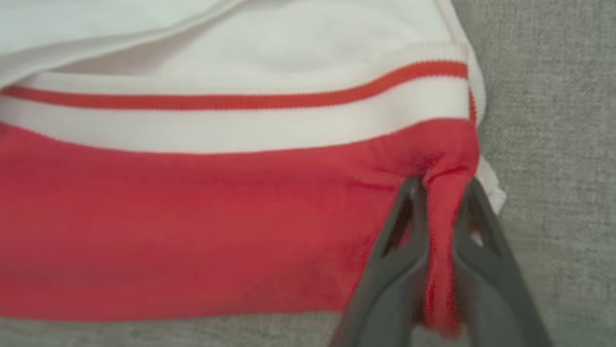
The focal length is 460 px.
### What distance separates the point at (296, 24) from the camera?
129 mm

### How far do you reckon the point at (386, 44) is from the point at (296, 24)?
28 mm

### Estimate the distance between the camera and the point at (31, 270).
137 mm

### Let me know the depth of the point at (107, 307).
130 mm

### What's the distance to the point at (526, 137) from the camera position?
101 mm

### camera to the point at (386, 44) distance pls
116 mm

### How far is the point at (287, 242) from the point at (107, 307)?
50 mm

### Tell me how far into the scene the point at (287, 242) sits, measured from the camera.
113 mm

